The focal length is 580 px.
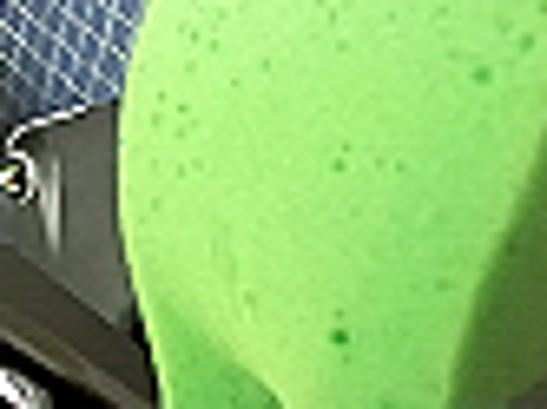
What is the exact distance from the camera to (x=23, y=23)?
1.031m

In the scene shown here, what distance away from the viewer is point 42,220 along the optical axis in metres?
0.581

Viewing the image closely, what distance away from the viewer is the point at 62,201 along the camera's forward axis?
56.2 centimetres

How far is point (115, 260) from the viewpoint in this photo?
0.528 m

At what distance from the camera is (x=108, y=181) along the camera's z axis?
0.530 meters

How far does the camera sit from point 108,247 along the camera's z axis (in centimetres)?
52.8

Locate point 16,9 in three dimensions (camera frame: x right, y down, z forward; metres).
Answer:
(-0.476, -0.360, 1.034)

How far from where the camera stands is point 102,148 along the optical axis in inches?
20.97

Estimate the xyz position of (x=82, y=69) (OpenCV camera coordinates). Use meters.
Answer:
(-0.326, -0.230, 0.959)

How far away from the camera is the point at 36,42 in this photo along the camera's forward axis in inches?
40.03

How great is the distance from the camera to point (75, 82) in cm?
97.5
